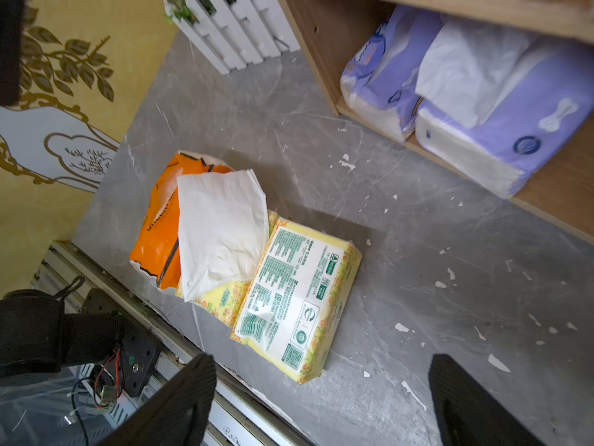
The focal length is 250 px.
To open up space between the gripper and the green-labelled pack located at (297, 297), which way should the gripper move sideways?
right

The green-labelled pack located at (297, 297): which way does the orange pack located at (158, 224) have to move to get there, right or left?
right

Will moving the gripper forward by 9.1 centimetres overshoot the orange pack located at (158, 224) at the fingertips? Answer yes or no.
no

If the robot picked up the green-labelled pack located at (297, 297), which way would it have to carry it in the image to reach the orange pack located at (158, 224), down or up?
up

If the camera-carrying gripper advances 20 centimetres, do the fingertips travel past the point even with the green-labelled pack located at (297, 297)? Answer yes or no.
yes

